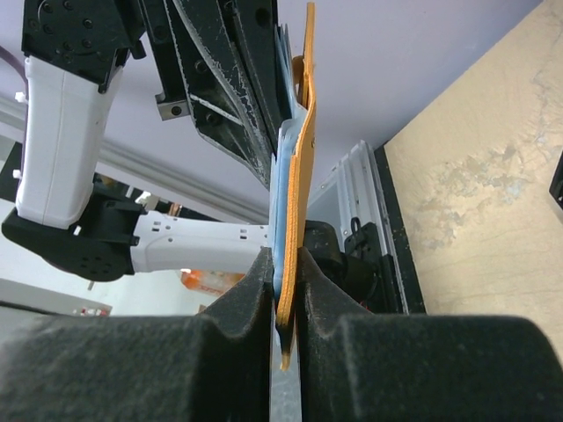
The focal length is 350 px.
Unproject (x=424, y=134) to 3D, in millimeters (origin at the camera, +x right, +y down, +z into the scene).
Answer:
(219, -130, 548)

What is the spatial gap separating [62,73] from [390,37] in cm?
45.2

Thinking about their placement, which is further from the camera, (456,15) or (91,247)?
(456,15)

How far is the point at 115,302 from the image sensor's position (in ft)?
8.23

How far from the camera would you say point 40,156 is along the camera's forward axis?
30.7 cm

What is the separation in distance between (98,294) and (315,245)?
252.6cm

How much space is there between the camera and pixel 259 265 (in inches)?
4.65

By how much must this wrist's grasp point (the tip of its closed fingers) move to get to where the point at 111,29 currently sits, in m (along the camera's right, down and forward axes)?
(-0.118, -0.142, 0.081)

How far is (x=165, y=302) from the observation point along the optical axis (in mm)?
2671

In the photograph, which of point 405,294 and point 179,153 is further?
point 179,153

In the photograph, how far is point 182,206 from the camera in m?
0.77

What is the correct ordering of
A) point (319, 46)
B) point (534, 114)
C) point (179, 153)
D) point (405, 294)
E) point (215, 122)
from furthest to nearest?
1. point (179, 153)
2. point (319, 46)
3. point (405, 294)
4. point (534, 114)
5. point (215, 122)

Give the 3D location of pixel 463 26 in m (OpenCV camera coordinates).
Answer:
(0.259, -0.279, 0.503)

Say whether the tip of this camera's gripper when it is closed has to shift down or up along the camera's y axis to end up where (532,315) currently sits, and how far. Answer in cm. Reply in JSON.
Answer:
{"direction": "down", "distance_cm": 7.8}

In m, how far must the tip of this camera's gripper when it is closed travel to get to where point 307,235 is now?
0.31

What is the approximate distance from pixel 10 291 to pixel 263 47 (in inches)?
111.94

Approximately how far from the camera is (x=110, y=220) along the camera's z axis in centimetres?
39.4

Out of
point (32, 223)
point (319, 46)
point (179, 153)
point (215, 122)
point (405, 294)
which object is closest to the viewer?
point (215, 122)

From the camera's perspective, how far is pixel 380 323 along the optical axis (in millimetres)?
34

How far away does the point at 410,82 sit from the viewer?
576 mm

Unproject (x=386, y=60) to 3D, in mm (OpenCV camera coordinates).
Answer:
(159, -249, 550)

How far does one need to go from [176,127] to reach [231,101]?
518mm

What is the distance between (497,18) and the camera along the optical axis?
48.9 centimetres

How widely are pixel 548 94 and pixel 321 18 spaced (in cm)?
31.2

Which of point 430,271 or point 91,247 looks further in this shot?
point 430,271

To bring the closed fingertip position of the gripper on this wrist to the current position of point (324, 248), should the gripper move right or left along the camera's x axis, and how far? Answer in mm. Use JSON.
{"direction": "right", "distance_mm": 49}

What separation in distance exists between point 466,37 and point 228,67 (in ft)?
1.66
